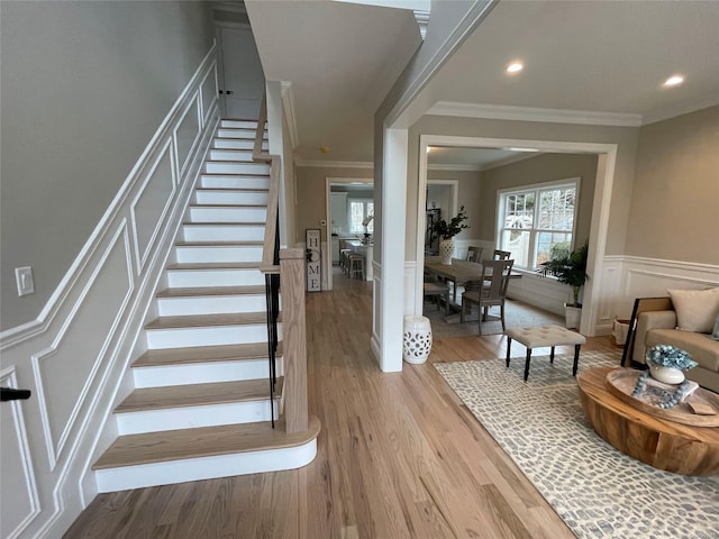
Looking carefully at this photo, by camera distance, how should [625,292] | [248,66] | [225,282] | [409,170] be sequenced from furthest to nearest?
1. [248,66]
2. [625,292]
3. [409,170]
4. [225,282]

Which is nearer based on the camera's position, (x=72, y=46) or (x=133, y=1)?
(x=72, y=46)

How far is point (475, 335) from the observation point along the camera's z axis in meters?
3.96

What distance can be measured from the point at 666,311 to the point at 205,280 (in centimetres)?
420

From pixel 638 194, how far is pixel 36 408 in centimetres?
538

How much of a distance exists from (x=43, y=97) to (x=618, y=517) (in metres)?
3.39

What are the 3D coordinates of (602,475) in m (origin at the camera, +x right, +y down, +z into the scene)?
(1.38, 1.17, 1.76)

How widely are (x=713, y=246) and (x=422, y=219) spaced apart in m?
2.74

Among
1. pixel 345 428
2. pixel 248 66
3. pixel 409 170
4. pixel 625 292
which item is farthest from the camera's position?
pixel 248 66

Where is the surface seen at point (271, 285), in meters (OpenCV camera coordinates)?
(-0.59, 0.11, 2.08)

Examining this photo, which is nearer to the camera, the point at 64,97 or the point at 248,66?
the point at 64,97

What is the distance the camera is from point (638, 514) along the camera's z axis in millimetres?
1530

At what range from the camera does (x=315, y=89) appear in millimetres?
2824

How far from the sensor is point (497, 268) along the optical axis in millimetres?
3830

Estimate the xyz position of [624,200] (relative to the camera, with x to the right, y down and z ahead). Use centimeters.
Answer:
(316, -82, 370)

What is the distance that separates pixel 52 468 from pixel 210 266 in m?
1.59

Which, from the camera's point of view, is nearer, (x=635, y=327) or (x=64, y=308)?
(x=64, y=308)

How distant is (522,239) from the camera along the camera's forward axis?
5773mm

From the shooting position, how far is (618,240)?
12.4 ft

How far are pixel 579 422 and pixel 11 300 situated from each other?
128 inches

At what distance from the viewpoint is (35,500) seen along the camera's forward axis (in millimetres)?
1302

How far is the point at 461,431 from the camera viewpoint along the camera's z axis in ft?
7.04

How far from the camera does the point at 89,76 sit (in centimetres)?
175
